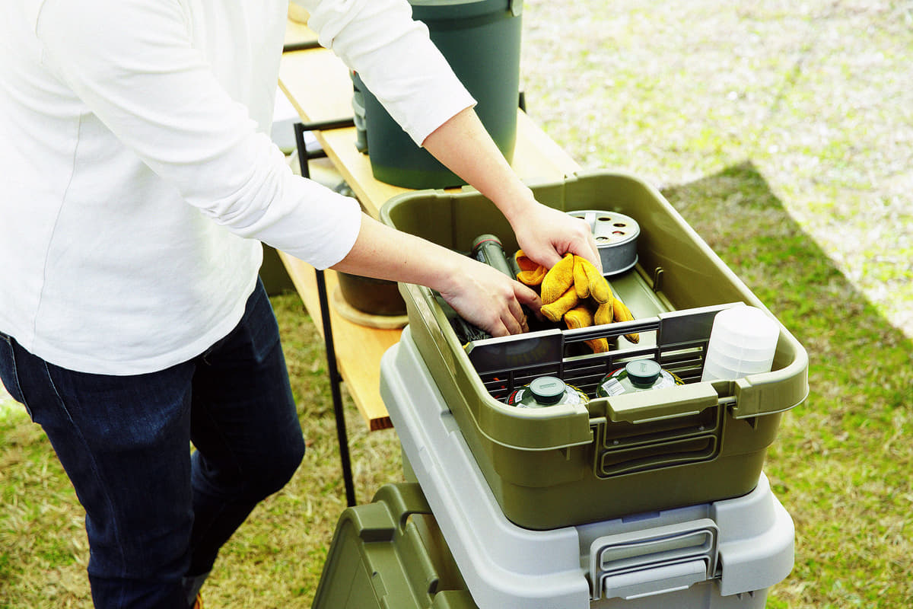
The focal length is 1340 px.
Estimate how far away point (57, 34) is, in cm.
142.3
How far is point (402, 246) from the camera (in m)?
1.649
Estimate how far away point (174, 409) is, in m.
1.816
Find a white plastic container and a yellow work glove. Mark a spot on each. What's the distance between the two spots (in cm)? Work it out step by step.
White plastic container: pixel (739, 344), depth: about 157.4 cm
Yellow work glove: pixel (575, 295), depth: about 169.1 cm
Gap across the image: about 19.2 cm
Depth gap = 169.1 - 157.4 = 11.7 cm
Distance = sqrt(gap across the image^2 + depth gap^2) = sqrt(19.2^2 + 11.7^2) = 22.5 cm
